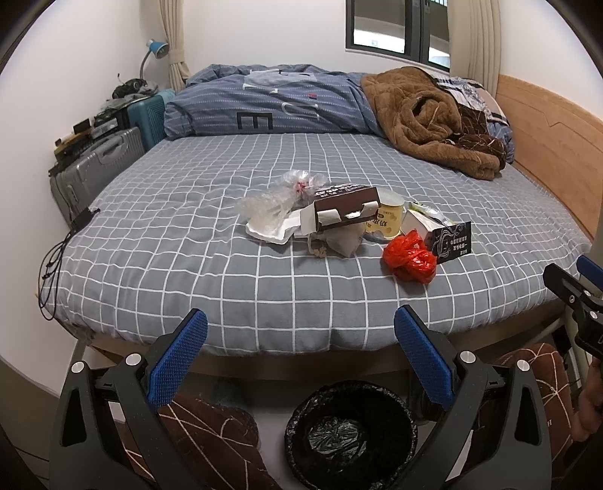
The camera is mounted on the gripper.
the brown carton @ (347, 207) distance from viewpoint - 11.1 in
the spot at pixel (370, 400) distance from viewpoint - 14.8 in
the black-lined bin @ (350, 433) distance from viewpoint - 17.3 in
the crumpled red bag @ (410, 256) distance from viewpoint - 9.6 in
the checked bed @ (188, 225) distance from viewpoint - 13.3 in
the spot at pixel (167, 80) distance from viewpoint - 37.8 in
